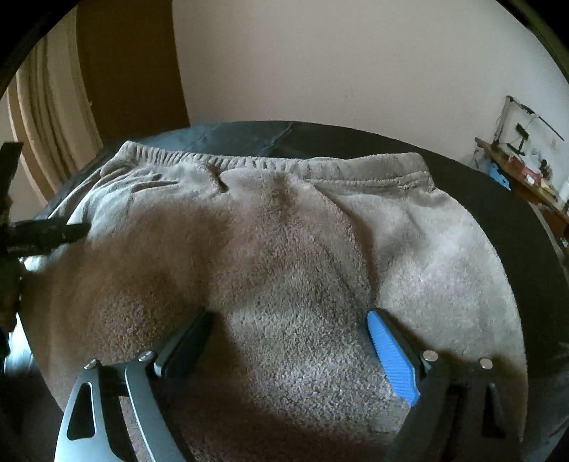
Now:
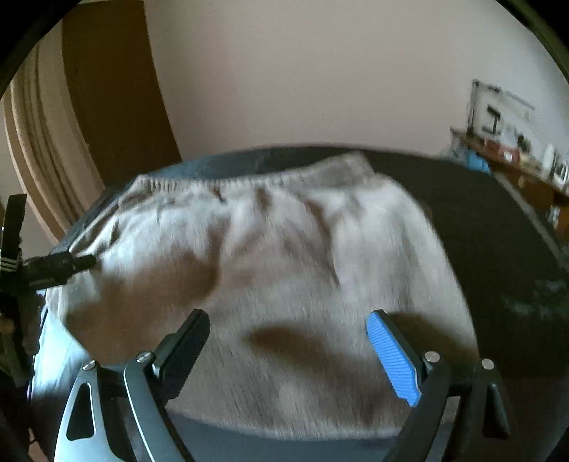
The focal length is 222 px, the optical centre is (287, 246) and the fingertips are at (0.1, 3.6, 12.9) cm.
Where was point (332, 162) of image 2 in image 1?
[381, 156]
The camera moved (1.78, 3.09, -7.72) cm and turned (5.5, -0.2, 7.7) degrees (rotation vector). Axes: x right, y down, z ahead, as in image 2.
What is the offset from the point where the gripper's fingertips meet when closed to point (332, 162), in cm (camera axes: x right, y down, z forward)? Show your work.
Match in image 1: (381, 156)
Lens distortion: too large to triangulate
Estimated depth ≈ 26.9 cm
Right of the camera ≈ 5.8 cm
Down from the camera ≈ -10.9 cm
Offset = (right, down, depth) - fingertips = (5.8, -10.9, 26.9) - (0.1, 3.6, 12.9) = (5.7, -14.5, 14.0) cm
If I closed now, would that point be between the fingertips? no
